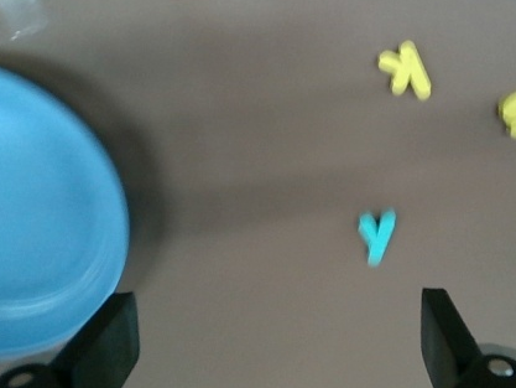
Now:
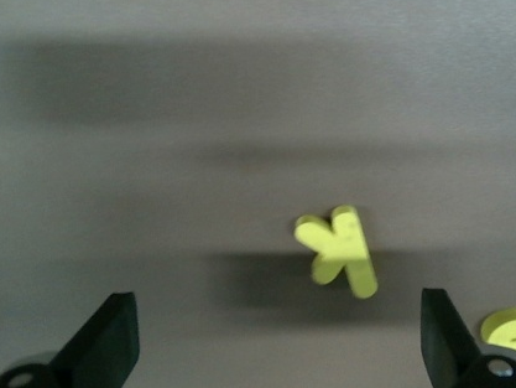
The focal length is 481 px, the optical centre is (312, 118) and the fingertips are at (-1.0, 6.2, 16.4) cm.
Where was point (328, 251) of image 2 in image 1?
[399, 73]
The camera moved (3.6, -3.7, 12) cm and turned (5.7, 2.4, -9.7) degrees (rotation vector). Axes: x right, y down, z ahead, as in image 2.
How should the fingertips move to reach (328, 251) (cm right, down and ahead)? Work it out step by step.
Match in image 1: (399, 73)
Lens distortion: small
Without the rotation = (399, 73) rotated by (-5.7, -2.4, 9.7) degrees = (380, 134)
Disparity in y = 134 − 251 = -117 px
Pixels from centre = 134 − 118 = 16 px
Depth = (focal length × move down − pixels from centre × move ahead) / disparity = (481 × (-3.7) − 16 × 12) / (-117) = (-1779.7 − 192) / (-117) = -1971.7 / (-117) = 16.9 cm
Right of the camera = (x − centre x) × depth / focal length = (328 − 312) × 16.9 / 481 = 0.6 cm
Down from the camera = (y − centre y) × depth / focal length = (251 − 118) × 16.9 / 481 = 4.7 cm
Offset = (right, down, depth) − fingertips = (0.6, 4.7, 16.9) − (-1.0, 6.2, 16.4) = (1.6, -1.5, 0.5) cm
Between the fingers? maybe
